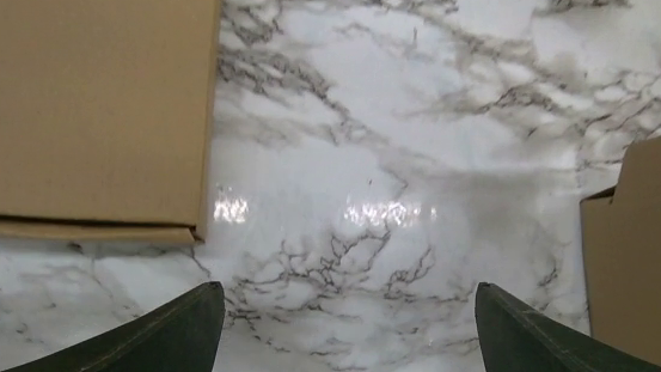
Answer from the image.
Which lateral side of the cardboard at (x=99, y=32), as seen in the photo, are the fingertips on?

right

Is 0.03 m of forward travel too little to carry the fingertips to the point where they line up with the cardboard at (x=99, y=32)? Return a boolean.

true

